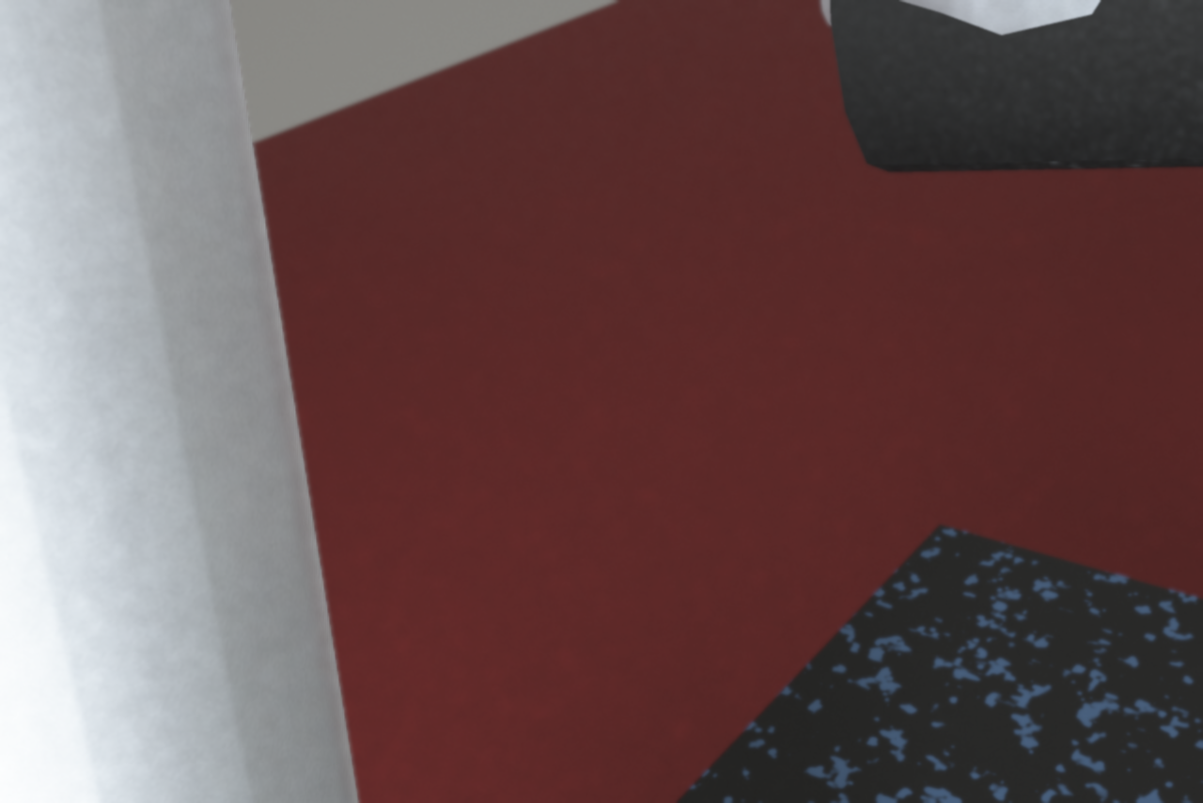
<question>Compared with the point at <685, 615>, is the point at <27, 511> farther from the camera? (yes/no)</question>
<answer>No.</answer>
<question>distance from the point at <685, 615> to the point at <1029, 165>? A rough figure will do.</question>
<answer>approx 1.5 m</answer>
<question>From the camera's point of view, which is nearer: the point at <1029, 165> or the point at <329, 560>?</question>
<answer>The point at <1029, 165>, it seems.</answer>
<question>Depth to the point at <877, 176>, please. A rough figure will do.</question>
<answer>It's roughly 3.2 m from the lens.</answer>
